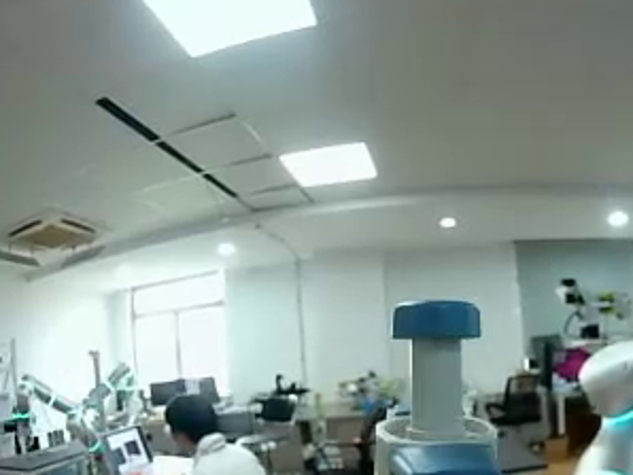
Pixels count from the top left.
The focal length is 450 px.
how far away is the surface at column 304, row 268 from the camera in this shot
I need it in feet. Leave out the unit. 17.5
Say how far the surface at column 249, row 204 is from the surface at column 296, row 71. I need it in feet. Leave out the unit. 6.4
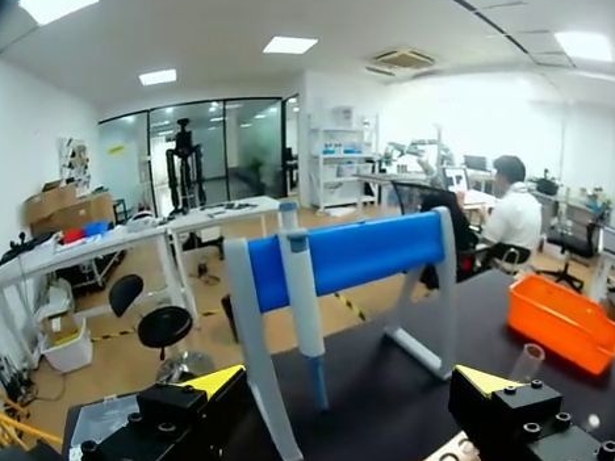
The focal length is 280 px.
how far away is the pipette at pixel column 304, row 309 from the camera in this shot
I need it in feet. Leave out the unit. 0.8
Say how far the surface at column 419, row 231 is from the pipette at pixel column 304, row 309. I need it in feet. Leave out the unit. 0.6
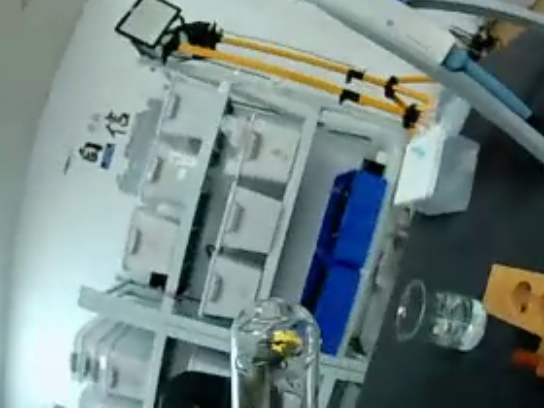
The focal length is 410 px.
how far away is the surface at column 88, row 133 from the camera in this shot
I need it in feet. Leave out the unit. 7.8
Say how far the surface at column 113, row 41 is from the surface at column 220, row 368. I need it in feet. Leave out the unit. 6.9
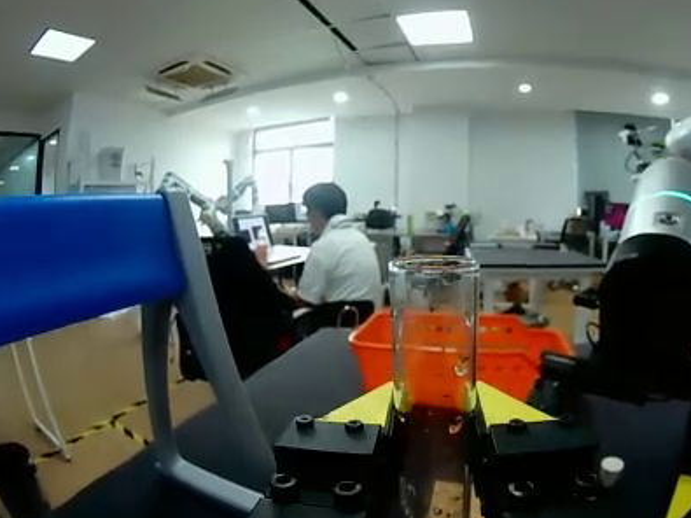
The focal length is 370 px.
how far away is the orange bin at pixel column 382, row 347 from the camera in this shot
I need it in feet. Leave out the unit. 1.5
Say how far the surface at column 495, row 333 is from the small stopper at pixel column 607, row 468. I need it in feet. Leave out the unit. 1.0
